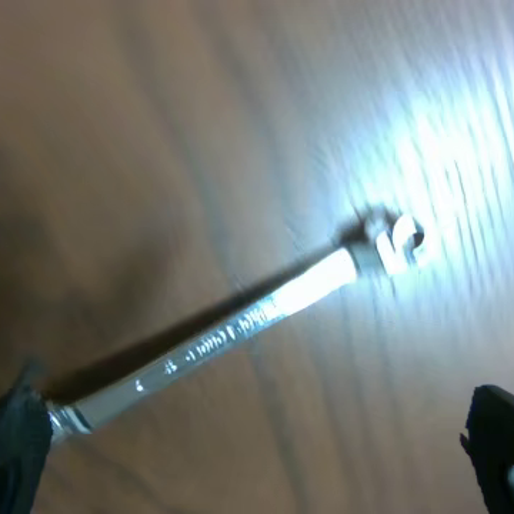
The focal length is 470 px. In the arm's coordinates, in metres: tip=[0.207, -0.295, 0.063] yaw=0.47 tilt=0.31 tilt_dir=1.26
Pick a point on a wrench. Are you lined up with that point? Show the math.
Wrench: pixel (246, 317)
Spot straight below the gripper: (208, 309)
Offset right in the image ≈ 0.013 m
Offset up in the image ≈ -0.002 m
Image right, in the arm's axes = (cos(yaw), sin(yaw)) = (cos(0.47), sin(0.47)) = (0.892, 0.453)
Image up, in the arm's axes = (-sin(yaw), cos(yaw)) = (-0.453, 0.892)
Move = offset right × image right + offset up × image up = 0.013 × (0.892, 0.453) + (-0.002) × (-0.453, 0.892) = (0.013, 0.004) m
Target = tip + move = (0.207, -0.295) + (0.013, 0.004) = (0.220, -0.291) m
Length of the move = √(0.013² + 0.004²) = 0.014 m
Lined up (within 0.02 m)? 0.014 < 0.02, so yes
